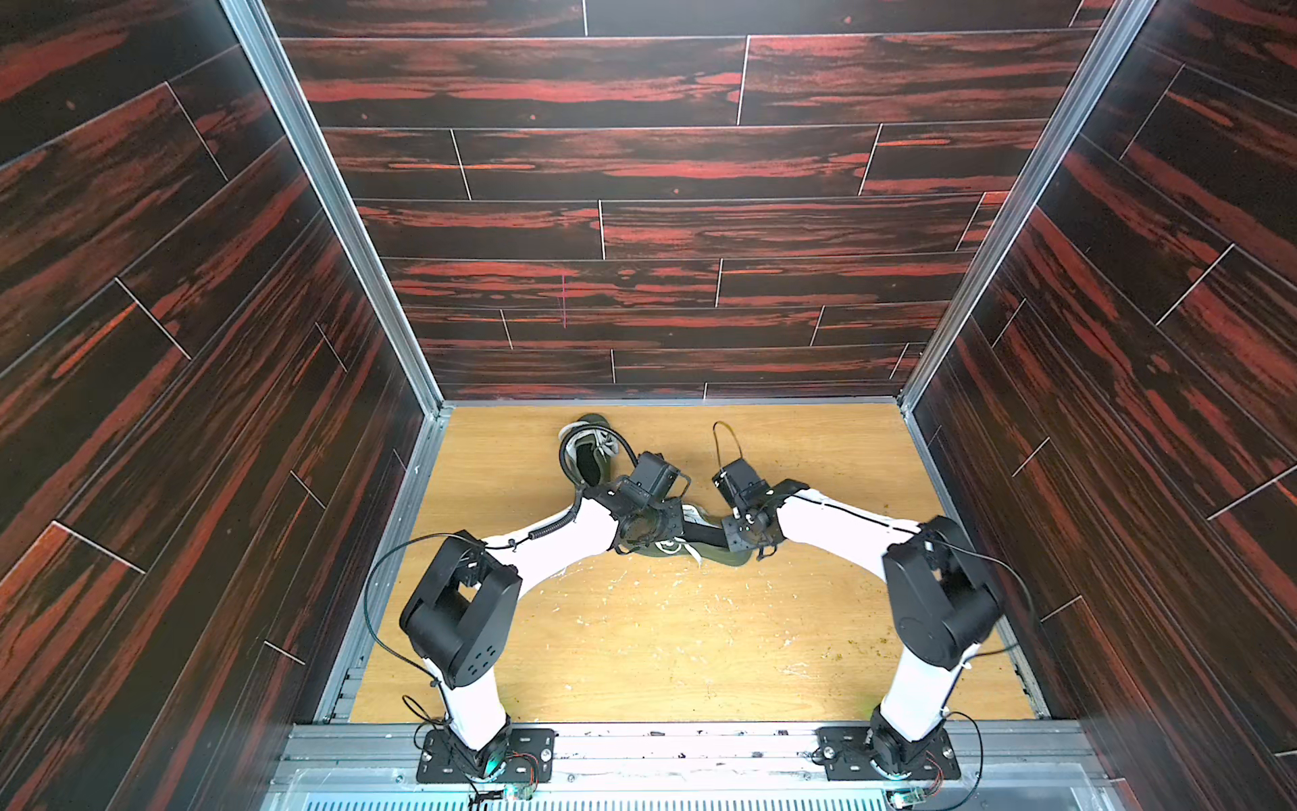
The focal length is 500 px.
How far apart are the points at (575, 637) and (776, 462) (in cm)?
56.8
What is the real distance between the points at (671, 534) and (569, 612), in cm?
25.8
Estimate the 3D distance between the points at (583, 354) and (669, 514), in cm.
49.4
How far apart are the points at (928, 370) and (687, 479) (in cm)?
77.0
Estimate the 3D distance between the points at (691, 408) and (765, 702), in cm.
66.9
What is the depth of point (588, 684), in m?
0.821
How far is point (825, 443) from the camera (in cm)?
114.9
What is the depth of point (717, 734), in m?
0.783
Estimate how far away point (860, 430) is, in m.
1.174
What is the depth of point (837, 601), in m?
0.912
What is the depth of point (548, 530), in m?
0.561
